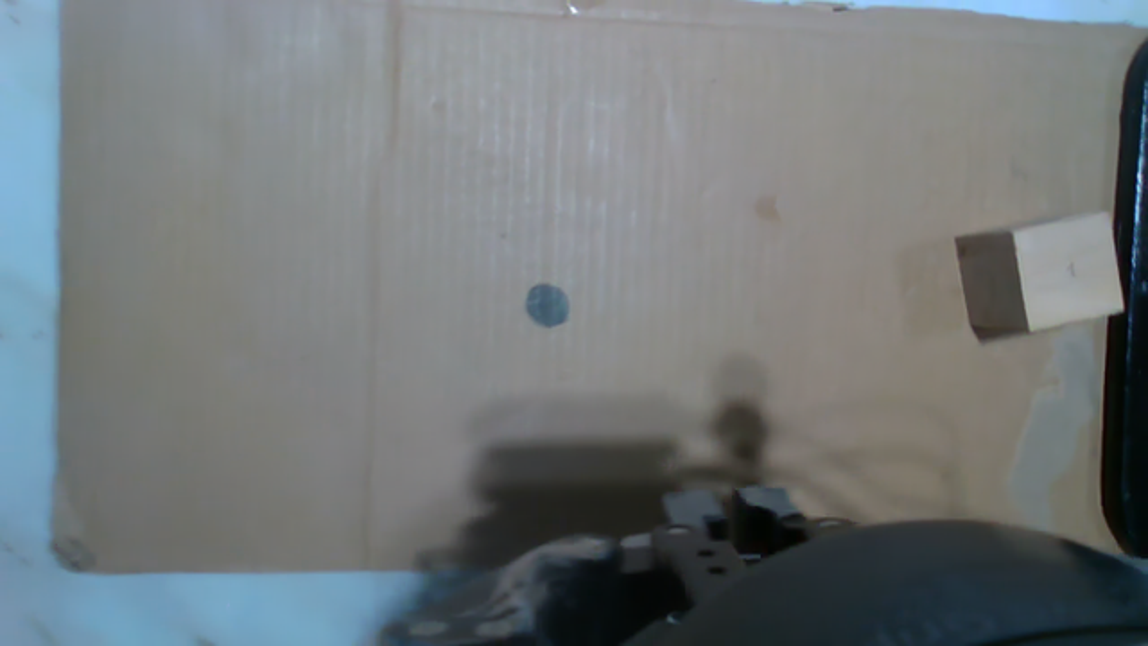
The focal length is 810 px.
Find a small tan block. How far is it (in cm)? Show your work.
Position in the image: (1037, 268)
Edges: (1032, 222), (1048, 327)
Apparent size = √((1048 − 1032)² + (327 − 222)²) = 106 px
Physical size ≈ 5.0 cm
Depth = focal length × physical size / apparent size = 810 × 5.0 / 106 = 38.2 cm
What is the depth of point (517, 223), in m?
0.406
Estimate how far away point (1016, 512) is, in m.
0.437
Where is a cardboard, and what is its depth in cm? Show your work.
Position in the image: (356, 164)
Edges: (63, 286), (958, 286)
Apparent size = 958 − 63 = 895 px
Physical size ≈ 44.4 cm
Depth = focal length × physical size / apparent size = 810 × 44.4 / 895 = 40.2 cm
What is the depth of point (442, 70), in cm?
39.9
